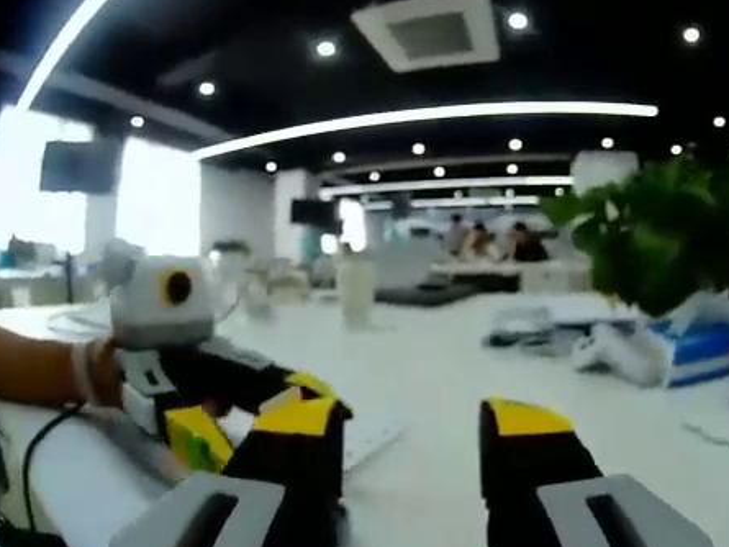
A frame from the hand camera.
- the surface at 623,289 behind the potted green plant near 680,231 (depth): 0.2 ft
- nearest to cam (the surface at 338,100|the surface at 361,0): The surface at 361,0
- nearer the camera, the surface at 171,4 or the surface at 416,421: The surface at 416,421
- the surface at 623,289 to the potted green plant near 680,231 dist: 0.3 ft
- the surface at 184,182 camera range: 16.2 ft
